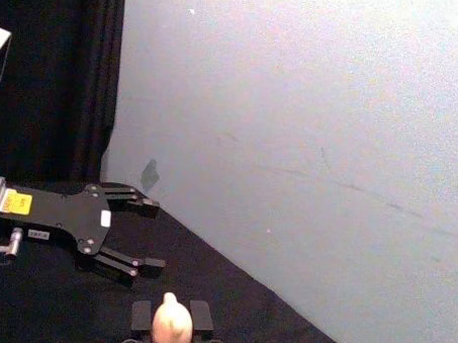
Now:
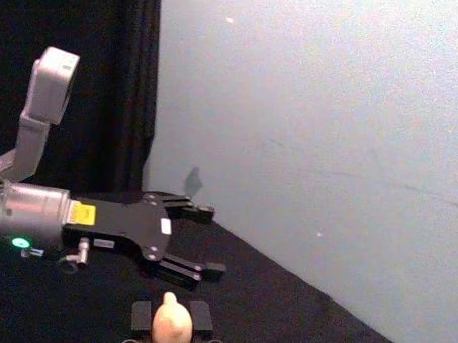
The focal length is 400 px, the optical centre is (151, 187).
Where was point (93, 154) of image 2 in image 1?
[50, 143]
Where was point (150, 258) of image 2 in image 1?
[85, 251]
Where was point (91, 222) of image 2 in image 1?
[26, 211]
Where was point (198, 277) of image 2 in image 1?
[134, 272]
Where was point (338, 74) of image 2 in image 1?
[291, 72]
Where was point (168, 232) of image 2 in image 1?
[107, 225]
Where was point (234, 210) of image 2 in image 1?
[188, 205]
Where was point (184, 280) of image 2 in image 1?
[120, 275]
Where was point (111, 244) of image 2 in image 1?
[46, 235]
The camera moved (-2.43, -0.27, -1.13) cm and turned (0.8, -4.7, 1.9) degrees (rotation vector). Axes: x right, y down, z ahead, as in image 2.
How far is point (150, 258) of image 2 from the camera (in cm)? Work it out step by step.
Same point in image 1: (85, 251)
Lens distortion: small
Corrected for the turn = (85, 251) rotated by (-0.8, 4.7, -1.9) degrees = (120, 258)
Disparity in x = 120 - 150 = -30 px
Pixels from centre = 120 - 151 = -31 px
Depth = (focal length * move right - pixels from centre * move ahead) / disparity = (400 * (-2.43) - (-31) * (-1.13)) / (-30) = (-972 - 35.03) / (-30) = -1007.03 / (-30) = 33.6 cm
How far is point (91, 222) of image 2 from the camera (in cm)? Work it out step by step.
Same point in image 1: (26, 211)
Lens distortion: small
Corrected for the turn = (26, 211) rotated by (-0.8, 4.7, -1.9) degrees = (62, 220)
Disparity in x = 62 - 91 = -29 px
Pixels from centre = 62 - 151 = -89 px
Depth = (focal length * move right - pixels from centre * move ahead) / disparity = (400 * (-2.43) - (-89) * (-1.13)) / (-29) = (-972 - 100.57) / (-29) = -1072.57 / (-29) = 37.0 cm
